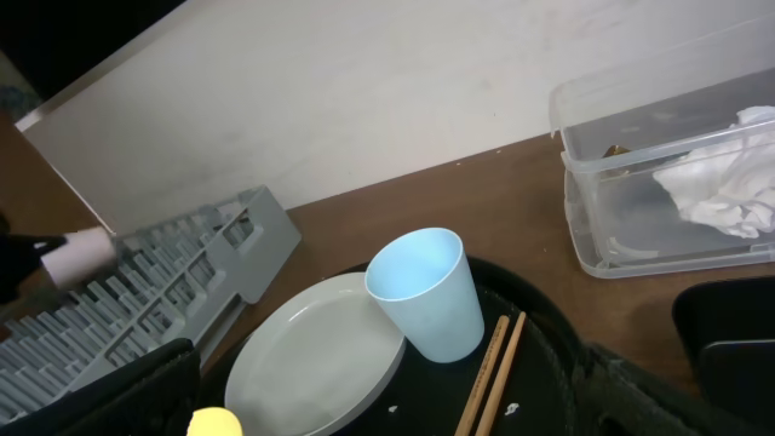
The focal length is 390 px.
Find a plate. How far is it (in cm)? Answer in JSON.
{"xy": [319, 359], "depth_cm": 37.3}
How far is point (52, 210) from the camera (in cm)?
89.1
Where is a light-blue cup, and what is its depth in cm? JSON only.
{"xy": [437, 290], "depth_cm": 25.6}
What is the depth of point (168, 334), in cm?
39.8
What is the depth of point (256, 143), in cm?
71.4
